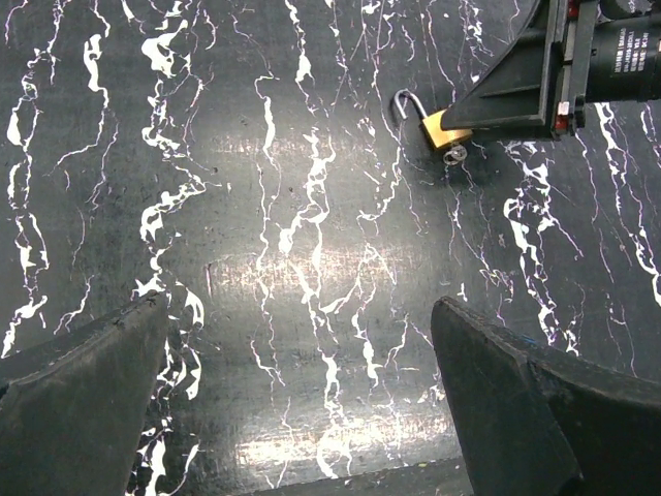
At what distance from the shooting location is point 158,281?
1.084 ft

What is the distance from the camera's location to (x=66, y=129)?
13.29 inches

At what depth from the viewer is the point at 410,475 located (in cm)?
34.8

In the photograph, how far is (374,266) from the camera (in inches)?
14.90

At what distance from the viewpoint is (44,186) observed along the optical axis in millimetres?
324

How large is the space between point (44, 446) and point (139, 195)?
11.51 inches

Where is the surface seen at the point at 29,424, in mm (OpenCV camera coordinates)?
(-51, 30, 72)

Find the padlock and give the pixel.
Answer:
(441,135)

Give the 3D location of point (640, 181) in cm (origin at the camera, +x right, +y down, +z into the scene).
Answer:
(31.9, -6.9, 47.5)

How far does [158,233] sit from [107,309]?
0.068 metres

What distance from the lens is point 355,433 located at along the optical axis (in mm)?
344

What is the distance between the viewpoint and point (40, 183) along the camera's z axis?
324mm

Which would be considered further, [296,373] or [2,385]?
[296,373]

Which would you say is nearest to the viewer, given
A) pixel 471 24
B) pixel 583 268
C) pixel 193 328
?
pixel 193 328

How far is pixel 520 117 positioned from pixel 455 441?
0.843 ft

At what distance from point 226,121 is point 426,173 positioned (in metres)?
0.182

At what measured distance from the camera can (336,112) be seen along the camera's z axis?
0.402 metres
